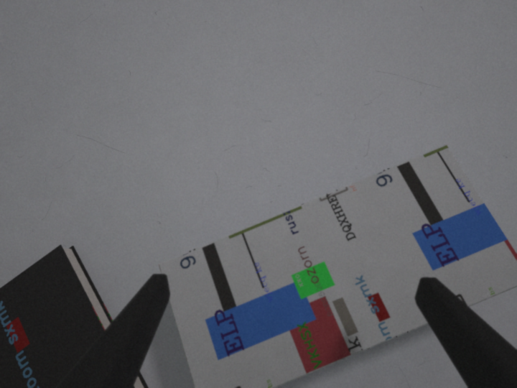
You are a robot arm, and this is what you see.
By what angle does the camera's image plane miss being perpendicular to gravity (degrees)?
~15 deg
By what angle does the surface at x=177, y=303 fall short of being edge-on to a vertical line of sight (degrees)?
~90 deg
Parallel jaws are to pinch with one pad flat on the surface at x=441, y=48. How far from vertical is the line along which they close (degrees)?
~0 deg
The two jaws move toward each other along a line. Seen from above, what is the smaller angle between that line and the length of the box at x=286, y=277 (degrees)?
~23 deg
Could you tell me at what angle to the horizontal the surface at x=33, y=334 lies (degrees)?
~0 deg
